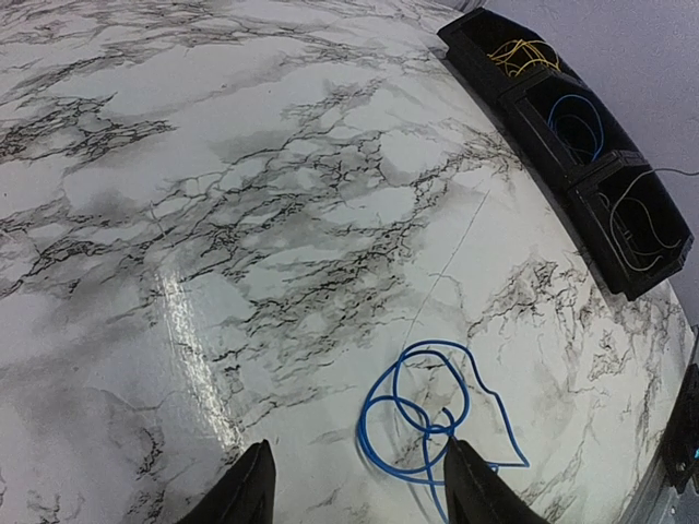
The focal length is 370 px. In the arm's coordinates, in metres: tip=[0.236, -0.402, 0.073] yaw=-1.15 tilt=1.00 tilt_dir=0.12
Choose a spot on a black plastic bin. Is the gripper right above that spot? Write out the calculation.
Black plastic bin: pixel (593, 197)
Where the gripper would land: (300, 458)
Offset right in the picture ≈ 0.252 m
Offset up in the picture ≈ 0.201 m
Picture right, in the arm's axes = (cos(yaw), sin(yaw)) = (cos(-1.15), sin(-1.15)) = (0.408, -0.913)
Picture up, in the arm's axes = (-sin(yaw), cos(yaw)) = (0.913, 0.408)
Move = offset right × picture right + offset up × picture up = 0.252 × (0.408, -0.913) + 0.201 × (0.913, 0.408) = (0.286, -0.148) m
Goal = tip + move = (0.236, -0.402) + (0.286, -0.148) = (0.522, -0.550) m
Distance to move = √(0.286² + (-0.148)²) = 0.322 m
Lined up (within 0.02 m)? 0.322 ≥ 0.02, so no
